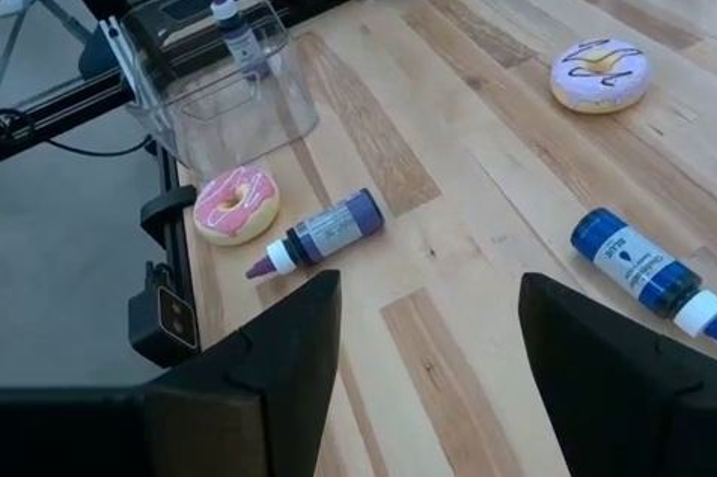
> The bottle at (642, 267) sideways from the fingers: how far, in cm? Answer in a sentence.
Measured sideways from the fingers, the position of the bottle at (642, 267) is 14.8cm to the right.
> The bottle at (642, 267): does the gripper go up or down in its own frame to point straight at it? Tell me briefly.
It's down in the gripper's frame.
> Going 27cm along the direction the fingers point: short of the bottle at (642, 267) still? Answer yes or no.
No
